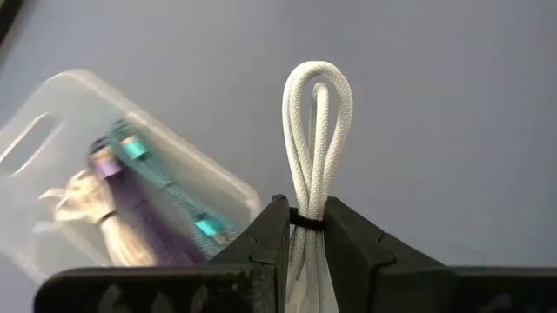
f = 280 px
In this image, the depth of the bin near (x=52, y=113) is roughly thirty-one centimetres.
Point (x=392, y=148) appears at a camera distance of twenty-seven centimetres.
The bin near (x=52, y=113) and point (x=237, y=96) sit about twenty-one centimetres from each other.
